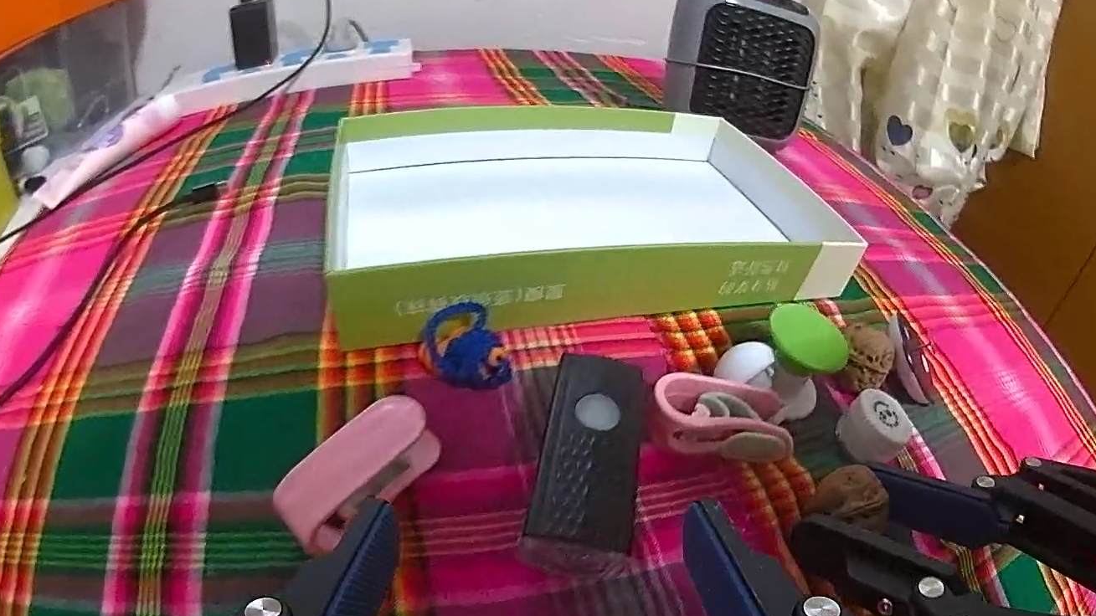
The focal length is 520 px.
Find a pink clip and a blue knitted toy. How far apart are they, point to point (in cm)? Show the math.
Pink clip: at (357, 464), depth: about 12.2 cm
Blue knitted toy: at (465, 349), depth: about 16.1 cm
Offset across the image: about 3.8 cm
Depth offset = 16.1 - 12.2 = 3.9 cm
Total distance = sqrt(offset across the image^2 + depth offset^2) = sqrt(3.8^2 + 3.9^2) = 5.4 cm
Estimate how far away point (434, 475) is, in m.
0.15
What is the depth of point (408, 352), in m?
0.18
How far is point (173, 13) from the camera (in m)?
0.38
